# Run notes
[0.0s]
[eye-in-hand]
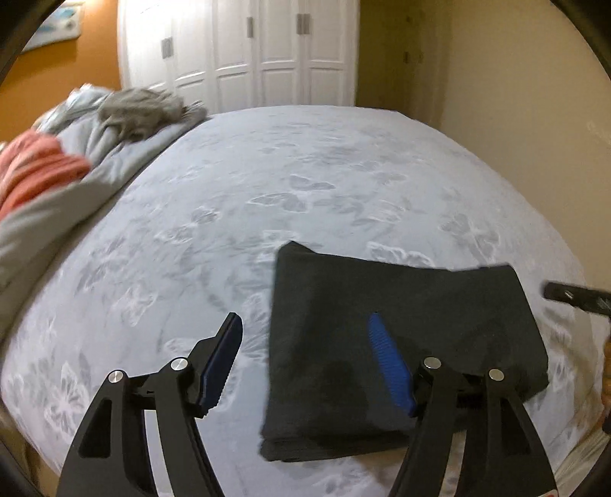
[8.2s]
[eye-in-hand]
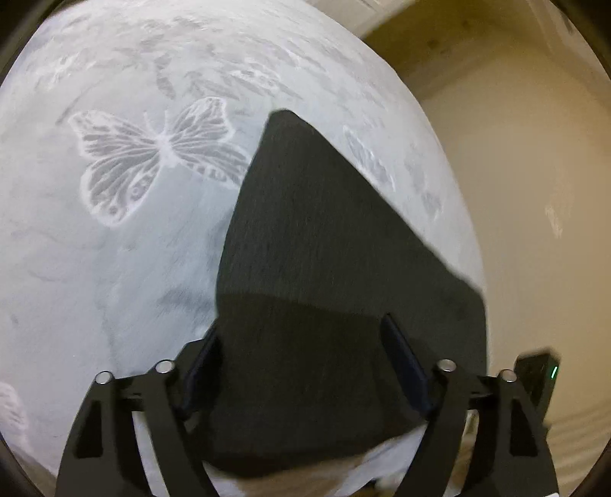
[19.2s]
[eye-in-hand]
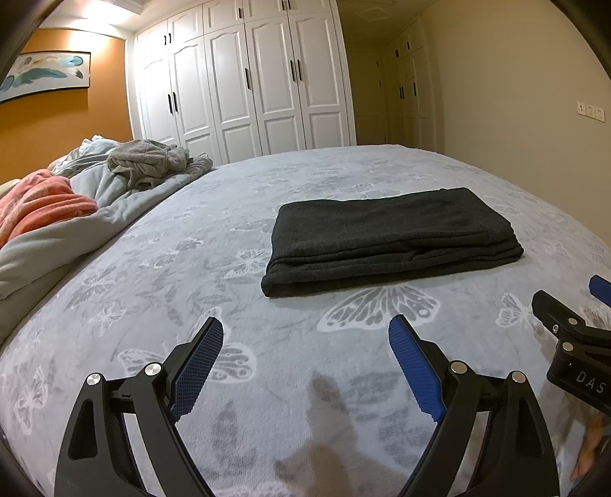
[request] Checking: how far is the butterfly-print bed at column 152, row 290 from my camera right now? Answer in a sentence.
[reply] It's roughly 26.8 centimetres from the lens.
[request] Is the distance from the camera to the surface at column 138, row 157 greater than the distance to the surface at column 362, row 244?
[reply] Yes
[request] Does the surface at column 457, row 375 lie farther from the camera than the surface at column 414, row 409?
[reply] No
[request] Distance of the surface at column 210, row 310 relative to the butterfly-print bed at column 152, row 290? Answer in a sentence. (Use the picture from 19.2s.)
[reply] It comes to 11.6 centimetres.
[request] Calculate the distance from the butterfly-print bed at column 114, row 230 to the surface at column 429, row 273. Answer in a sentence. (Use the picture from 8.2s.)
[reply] My estimate is 28.9 centimetres.
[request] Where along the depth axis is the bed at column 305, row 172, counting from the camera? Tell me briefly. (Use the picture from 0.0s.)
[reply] Estimated at 51.3 centimetres.
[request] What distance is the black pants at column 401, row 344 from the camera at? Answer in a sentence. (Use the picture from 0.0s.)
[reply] Its depth is about 8.5 centimetres.
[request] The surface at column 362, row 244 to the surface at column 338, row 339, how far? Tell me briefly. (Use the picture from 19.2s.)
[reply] Around 9.5 centimetres, point to point.
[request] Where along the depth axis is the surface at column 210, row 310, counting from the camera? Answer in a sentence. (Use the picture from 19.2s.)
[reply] It's roughly 22.6 centimetres from the lens.
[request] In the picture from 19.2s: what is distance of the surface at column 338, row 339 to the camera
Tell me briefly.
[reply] About 17.8 centimetres from the camera.
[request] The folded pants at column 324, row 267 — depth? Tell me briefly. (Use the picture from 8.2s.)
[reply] Somewhere near 15.3 centimetres.
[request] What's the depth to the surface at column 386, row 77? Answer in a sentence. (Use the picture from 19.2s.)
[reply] I'd say 323.2 centimetres.
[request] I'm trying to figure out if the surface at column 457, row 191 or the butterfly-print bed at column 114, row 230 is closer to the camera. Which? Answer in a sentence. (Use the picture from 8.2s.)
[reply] Pretty sure it's the butterfly-print bed at column 114, row 230.
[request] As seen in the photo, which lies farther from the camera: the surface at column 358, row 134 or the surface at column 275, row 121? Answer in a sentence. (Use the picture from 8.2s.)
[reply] That's the surface at column 358, row 134.
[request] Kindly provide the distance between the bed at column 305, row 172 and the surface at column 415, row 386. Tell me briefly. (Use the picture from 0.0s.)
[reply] Close to 50.7 centimetres.
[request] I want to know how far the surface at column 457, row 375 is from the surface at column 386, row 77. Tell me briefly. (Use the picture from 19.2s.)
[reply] roughly 479.9 centimetres
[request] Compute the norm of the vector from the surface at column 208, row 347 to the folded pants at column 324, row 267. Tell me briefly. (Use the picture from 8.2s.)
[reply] Somewhere around 9.1 centimetres.
